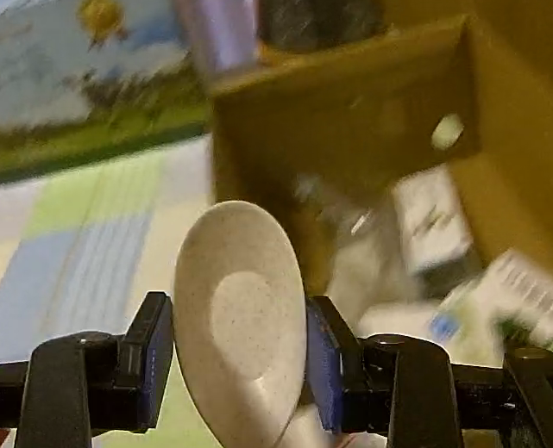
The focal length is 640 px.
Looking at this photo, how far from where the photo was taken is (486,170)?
20.21 inches

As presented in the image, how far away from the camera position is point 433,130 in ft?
1.67

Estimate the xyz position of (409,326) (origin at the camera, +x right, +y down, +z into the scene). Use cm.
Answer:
(6.9, 5.4, 32.9)

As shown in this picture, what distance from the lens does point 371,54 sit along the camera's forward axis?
46.0 centimetres

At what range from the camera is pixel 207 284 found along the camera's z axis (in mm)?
147

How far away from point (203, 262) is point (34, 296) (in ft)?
1.42

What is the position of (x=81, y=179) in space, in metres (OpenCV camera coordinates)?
(-0.206, -0.045, 0.664)

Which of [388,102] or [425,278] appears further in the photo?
[388,102]

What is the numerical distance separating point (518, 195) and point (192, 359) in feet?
1.29

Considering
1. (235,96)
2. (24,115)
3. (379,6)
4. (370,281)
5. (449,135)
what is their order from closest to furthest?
(370,281)
(235,96)
(449,135)
(379,6)
(24,115)

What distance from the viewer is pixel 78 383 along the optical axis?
83 millimetres

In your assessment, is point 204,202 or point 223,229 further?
point 204,202

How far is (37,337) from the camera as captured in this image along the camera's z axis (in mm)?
491

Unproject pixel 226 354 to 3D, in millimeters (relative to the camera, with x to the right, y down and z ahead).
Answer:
(-11, 29, 142)

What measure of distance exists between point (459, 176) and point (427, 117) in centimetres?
5.7

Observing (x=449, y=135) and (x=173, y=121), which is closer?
(x=449, y=135)

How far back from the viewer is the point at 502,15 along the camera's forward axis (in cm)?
77.9

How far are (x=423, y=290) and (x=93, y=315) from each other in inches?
10.24

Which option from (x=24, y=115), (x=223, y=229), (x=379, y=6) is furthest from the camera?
(x=24, y=115)

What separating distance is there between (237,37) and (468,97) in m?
1.13

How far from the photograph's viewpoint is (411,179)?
0.48 m

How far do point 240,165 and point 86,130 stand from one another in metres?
0.24

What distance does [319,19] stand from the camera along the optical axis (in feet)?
1.79
